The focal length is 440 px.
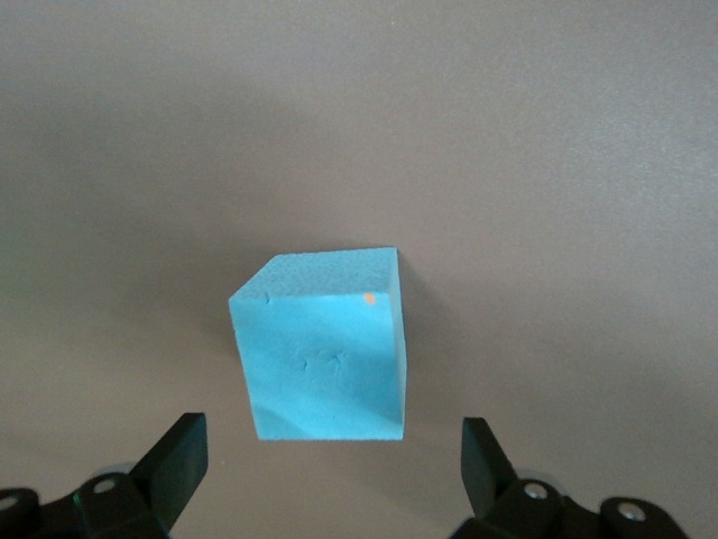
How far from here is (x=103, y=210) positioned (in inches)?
8.41

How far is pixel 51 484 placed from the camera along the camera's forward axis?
0.904ft

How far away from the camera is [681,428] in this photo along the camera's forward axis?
21.4 cm

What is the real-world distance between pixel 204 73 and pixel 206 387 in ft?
0.523

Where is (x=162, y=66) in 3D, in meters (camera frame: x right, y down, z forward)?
(-0.088, -0.091, 0.190)

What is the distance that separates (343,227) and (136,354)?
5.42 inches

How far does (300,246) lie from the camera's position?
0.681 ft

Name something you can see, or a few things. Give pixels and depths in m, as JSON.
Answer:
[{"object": "blue block", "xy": [323, 349], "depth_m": 0.155}]

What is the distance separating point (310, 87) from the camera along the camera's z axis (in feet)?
0.607

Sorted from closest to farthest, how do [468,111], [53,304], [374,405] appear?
[374,405]
[468,111]
[53,304]

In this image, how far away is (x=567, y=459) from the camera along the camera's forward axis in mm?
227

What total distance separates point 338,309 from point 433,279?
0.070 meters

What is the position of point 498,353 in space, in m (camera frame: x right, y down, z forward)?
(0.067, 0.039, 0.213)

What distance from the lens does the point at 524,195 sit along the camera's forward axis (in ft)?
0.619

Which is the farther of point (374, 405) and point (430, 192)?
point (430, 192)

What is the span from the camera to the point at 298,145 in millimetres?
193

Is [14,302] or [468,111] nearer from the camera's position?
[468,111]

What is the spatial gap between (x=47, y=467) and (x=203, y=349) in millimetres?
145
